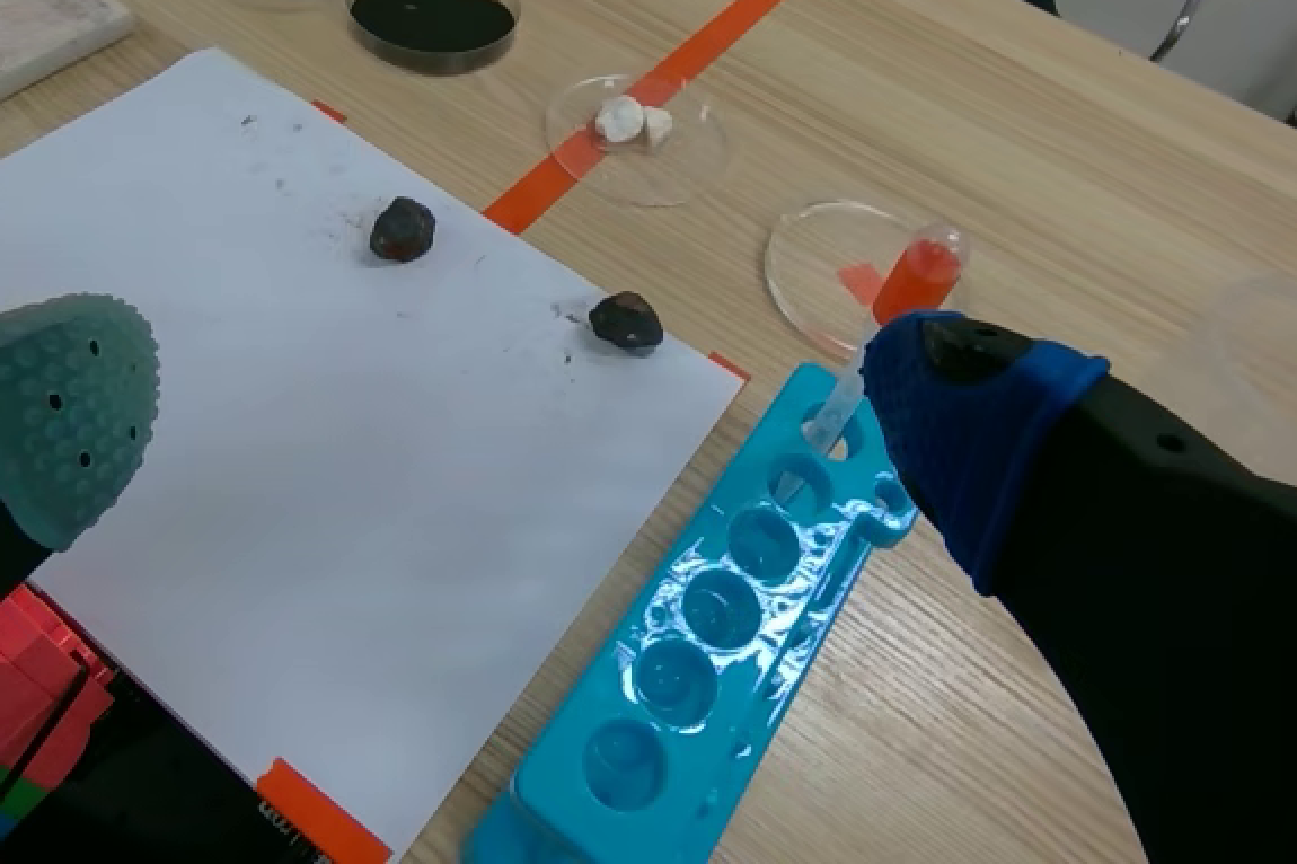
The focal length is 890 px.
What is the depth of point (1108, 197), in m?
0.444
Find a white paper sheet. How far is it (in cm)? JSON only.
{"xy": [404, 463], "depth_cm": 29.7}
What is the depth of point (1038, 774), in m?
0.268
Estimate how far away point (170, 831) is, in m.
0.223
